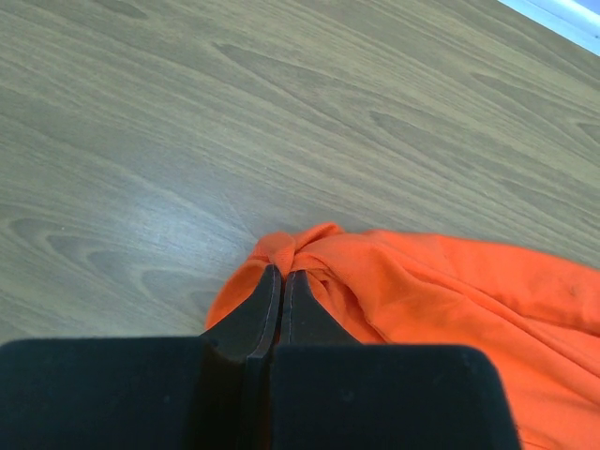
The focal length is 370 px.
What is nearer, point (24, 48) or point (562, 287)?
point (24, 48)

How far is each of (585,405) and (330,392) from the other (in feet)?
1.06

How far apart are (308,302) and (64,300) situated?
199mm

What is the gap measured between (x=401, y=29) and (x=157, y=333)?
28.4 centimetres

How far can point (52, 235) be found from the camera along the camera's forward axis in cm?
23.2

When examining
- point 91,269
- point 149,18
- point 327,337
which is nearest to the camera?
point 327,337

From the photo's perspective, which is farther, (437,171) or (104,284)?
(437,171)

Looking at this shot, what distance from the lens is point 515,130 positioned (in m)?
0.29

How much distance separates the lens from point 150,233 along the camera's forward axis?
0.24 meters

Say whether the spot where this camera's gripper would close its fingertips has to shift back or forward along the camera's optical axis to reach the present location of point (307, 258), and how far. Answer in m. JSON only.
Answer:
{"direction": "forward", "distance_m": 0.080}

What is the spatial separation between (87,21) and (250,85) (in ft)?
0.39

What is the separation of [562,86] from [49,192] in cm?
39.3

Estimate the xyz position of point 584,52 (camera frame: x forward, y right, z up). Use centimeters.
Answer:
(30.5, 23.7, 14.9)

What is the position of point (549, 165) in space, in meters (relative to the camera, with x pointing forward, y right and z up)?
(0.289, 0.197, 0.051)

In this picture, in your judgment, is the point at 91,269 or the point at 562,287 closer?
the point at 91,269

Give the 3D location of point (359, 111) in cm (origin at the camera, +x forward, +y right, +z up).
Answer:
(27.0, 4.2, 8.7)

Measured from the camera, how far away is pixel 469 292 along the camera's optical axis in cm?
24.8

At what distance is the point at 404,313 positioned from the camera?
0.798ft

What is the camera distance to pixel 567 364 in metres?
0.25

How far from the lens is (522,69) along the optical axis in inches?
11.60

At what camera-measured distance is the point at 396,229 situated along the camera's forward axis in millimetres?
265

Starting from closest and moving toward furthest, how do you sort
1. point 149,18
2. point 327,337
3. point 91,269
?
point 327,337, point 91,269, point 149,18

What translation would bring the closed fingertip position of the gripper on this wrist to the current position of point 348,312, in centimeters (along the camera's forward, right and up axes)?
(9.3, 3.7, -3.6)

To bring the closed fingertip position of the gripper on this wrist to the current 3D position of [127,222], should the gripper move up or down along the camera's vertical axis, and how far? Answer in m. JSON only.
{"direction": "up", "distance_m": 0.023}

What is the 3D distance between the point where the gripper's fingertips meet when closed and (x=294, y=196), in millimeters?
116

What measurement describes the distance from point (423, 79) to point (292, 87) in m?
0.10

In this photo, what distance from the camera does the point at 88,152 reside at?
24.0cm
